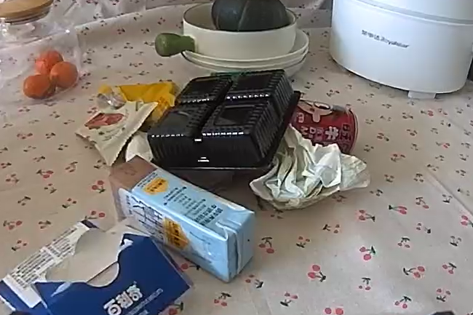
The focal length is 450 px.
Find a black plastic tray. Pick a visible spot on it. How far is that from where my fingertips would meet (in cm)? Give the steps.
Where the fingertips would meet: pixel (229, 307), depth: about 13.1 cm
Black plastic tray: pixel (223, 121), depth: about 35.1 cm
Ahead = object depth - fingertip depth = 35.1 - 13.1 = 22.0 cm
Right of the fingertips: about -0.5 cm
Down from the fingertips: about -8.9 cm
Total distance = sqrt(ahead^2 + right^2 + down^2) = sqrt(22.0^2 + (-0.5)^2 + (-8.9)^2) = 23.7 cm
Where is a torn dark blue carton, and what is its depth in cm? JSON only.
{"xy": [103, 300], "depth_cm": 26.9}
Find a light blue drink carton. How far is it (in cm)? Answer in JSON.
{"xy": [184, 215], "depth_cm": 31.2}
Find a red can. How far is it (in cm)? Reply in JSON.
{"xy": [326, 121], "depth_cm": 40.5}
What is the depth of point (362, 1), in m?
0.520
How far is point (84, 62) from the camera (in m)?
0.622
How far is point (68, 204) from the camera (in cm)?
39.0
